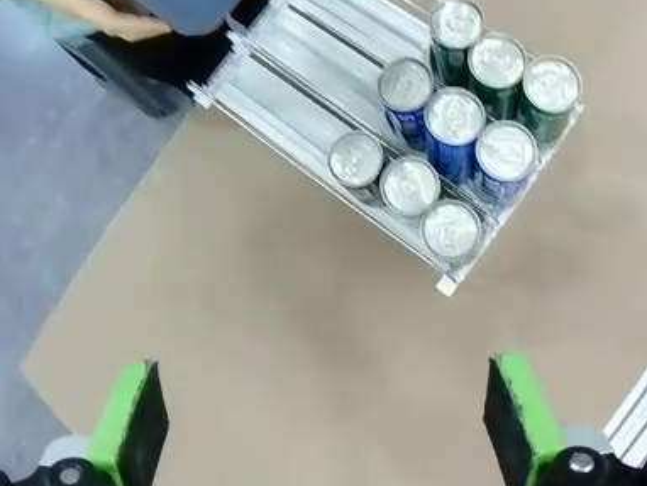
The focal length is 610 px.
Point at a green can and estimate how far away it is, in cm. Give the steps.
Pixel: (495, 60)
Endpoints: (470, 70), (520, 80)
Size in pixels = √((520 − 470)² + (80 − 70)²) = 51 px
Actual size ≈ 4.5 cm
Depth = focal length × actual size ÷ size in pixels = 610 × 4.5 ÷ 51 = 53.8 cm
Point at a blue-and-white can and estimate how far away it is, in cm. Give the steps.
Pixel: (453, 114)
Endpoints: (425, 136), (478, 136)
Size in pixels = 478 − 425 = 53 px
Actual size ≈ 4.5 cm
Depth = focal length × actual size ÷ size in pixels = 610 × 4.5 ÷ 53 = 51.8 cm
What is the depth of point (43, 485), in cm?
9.4
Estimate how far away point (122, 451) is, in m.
0.106
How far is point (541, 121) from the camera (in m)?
0.530
